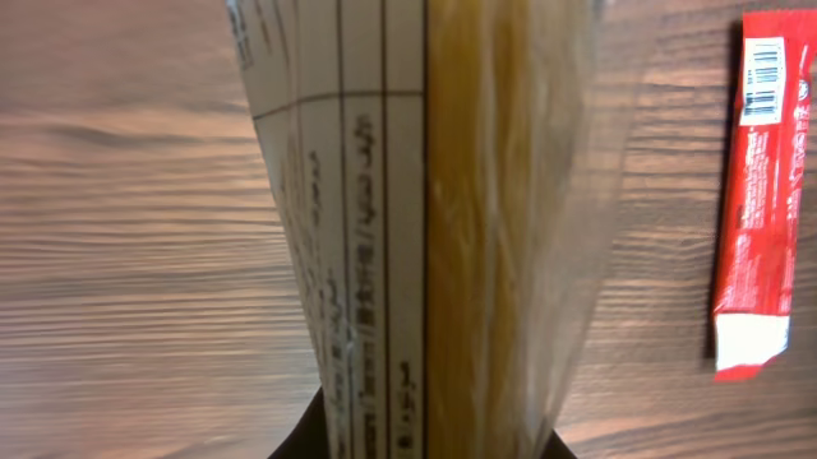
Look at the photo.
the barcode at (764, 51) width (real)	0.6 inches
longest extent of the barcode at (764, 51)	1.2 inches
